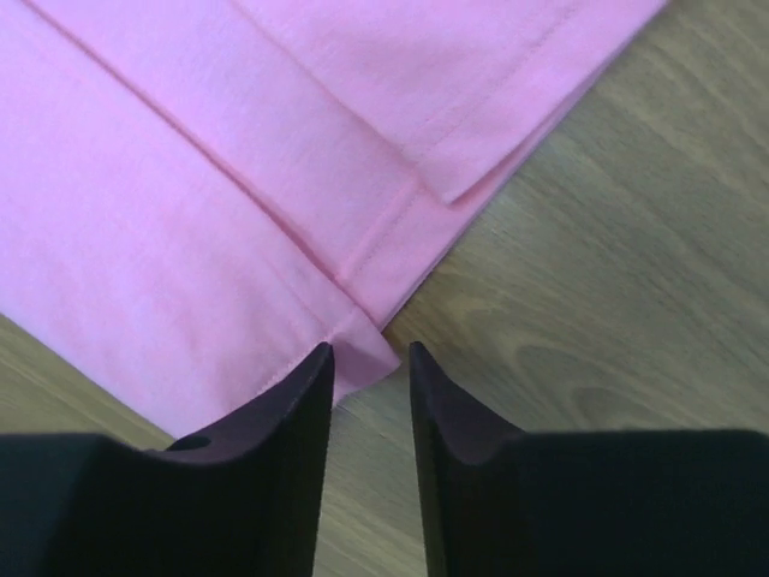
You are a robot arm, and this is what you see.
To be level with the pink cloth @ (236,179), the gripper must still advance 2 in.
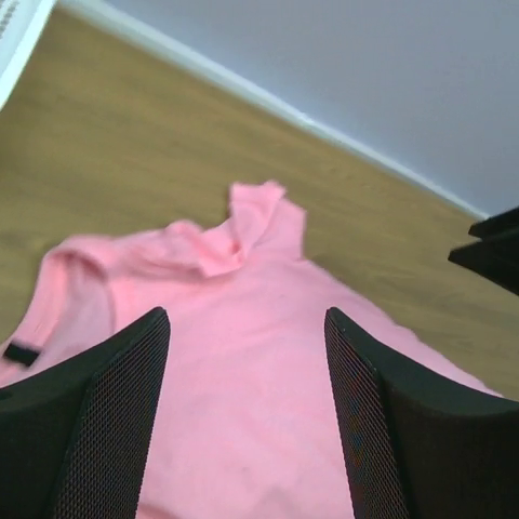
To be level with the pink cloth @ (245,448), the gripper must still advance 1 in.
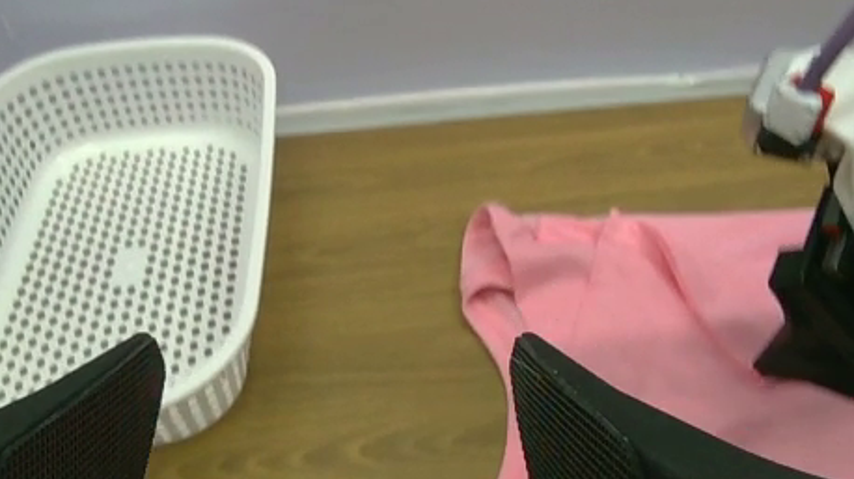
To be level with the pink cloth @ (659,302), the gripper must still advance 8 in.
